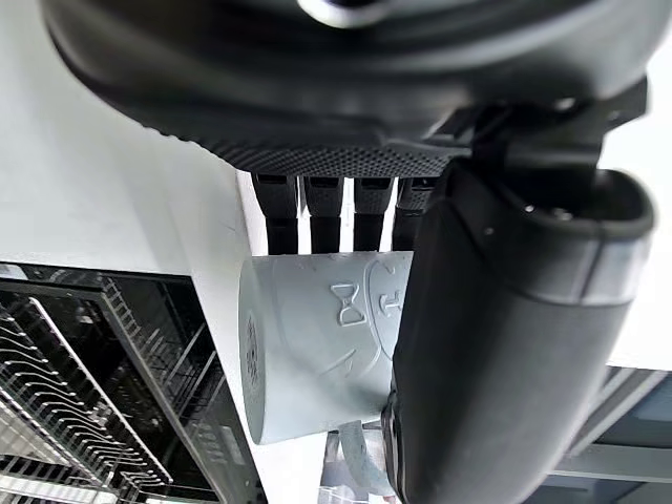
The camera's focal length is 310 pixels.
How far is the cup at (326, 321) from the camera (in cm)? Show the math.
Real size ~ 6.2 cm
Endpoints: (323, 254), (331, 429)
Size in the image = sqrt((331 - 323)**2 + (429 - 254)**2) = 175 px
Depth = focal length * real size / size in the image = 310 * 6.2 / 175 = 11.0 cm
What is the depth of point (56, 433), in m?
0.435
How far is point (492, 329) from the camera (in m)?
0.047
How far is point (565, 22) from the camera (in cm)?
3.8
